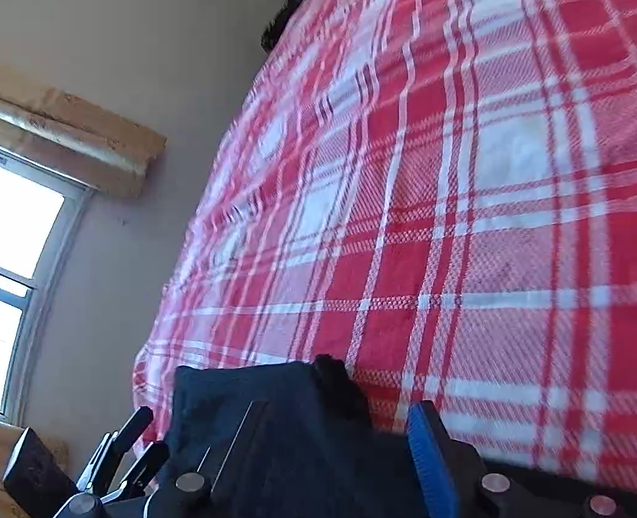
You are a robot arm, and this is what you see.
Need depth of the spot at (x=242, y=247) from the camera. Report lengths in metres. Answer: Approximately 0.398 m
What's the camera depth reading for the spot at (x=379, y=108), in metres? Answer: Approximately 0.277 m
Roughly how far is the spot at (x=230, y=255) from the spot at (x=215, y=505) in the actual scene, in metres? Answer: Approximately 0.363 m
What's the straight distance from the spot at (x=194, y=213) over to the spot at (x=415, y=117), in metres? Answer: Approximately 1.384 m
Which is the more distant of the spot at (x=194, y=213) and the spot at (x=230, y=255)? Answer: The spot at (x=194, y=213)
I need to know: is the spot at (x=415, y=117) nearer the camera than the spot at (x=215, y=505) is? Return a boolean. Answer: False
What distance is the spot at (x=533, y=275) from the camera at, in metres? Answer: Approximately 0.131 m
